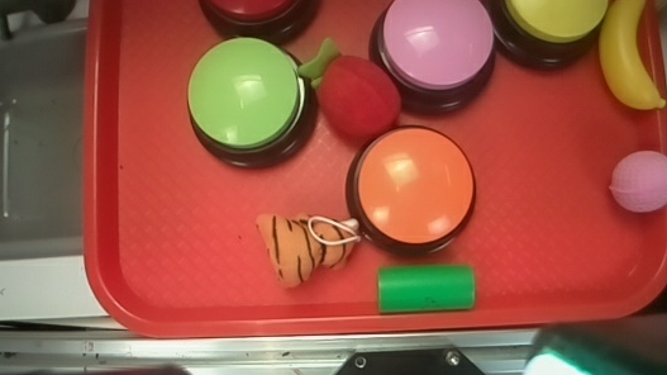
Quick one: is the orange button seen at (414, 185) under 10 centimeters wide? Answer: Yep.
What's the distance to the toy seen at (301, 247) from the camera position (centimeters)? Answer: 25 centimeters.
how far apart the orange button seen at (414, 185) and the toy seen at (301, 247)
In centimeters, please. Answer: 8 centimeters.
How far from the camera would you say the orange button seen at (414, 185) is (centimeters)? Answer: 26 centimeters.
